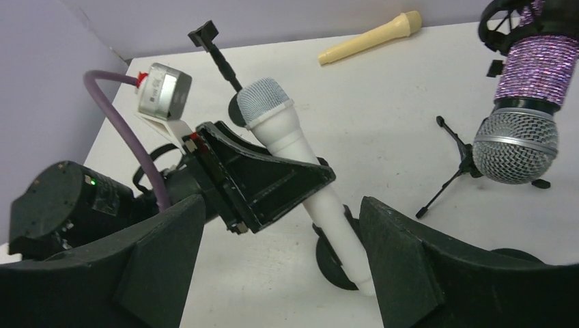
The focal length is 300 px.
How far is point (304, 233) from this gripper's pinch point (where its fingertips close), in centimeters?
40.6

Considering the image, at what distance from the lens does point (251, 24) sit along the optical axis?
748 millimetres

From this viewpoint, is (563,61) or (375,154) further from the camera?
(375,154)

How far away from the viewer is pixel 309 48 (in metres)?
0.74

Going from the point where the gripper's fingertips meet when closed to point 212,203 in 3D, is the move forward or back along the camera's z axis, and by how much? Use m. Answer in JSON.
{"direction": "forward", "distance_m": 0.107}

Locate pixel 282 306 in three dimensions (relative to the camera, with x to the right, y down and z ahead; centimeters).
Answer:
(-0.8, 24.0, 49.6)

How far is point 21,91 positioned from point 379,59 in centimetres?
83.9

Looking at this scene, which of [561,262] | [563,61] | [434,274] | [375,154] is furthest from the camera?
[375,154]

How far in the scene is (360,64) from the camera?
26.38 inches

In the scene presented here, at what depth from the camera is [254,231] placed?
24.9cm

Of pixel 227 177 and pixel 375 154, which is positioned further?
pixel 375 154

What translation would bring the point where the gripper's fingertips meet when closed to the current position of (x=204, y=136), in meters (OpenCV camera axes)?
(-0.064, -0.040, 0.090)

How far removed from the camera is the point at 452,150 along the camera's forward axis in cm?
52.8

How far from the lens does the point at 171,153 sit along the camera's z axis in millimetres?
708

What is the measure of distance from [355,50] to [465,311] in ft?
2.26

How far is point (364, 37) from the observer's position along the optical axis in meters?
0.66

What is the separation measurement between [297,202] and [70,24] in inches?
35.50

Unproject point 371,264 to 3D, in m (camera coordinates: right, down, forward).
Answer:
(0.037, 0.044, 0.129)

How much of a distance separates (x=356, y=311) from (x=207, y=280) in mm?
275

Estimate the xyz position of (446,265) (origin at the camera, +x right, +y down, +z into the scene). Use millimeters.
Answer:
(38, 24, 69)

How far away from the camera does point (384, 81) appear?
0.63 meters

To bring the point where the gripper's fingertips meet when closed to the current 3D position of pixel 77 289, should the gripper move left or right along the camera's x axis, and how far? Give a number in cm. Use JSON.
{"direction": "left", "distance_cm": 3.9}

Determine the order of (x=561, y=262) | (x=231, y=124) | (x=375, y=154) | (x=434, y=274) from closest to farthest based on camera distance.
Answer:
(x=434, y=274), (x=561, y=262), (x=375, y=154), (x=231, y=124)

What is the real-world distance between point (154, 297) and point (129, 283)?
0.02 m

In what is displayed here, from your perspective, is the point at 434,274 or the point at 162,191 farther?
the point at 162,191

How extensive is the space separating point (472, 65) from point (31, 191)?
70.6 cm

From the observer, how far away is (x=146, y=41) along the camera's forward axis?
86.2cm
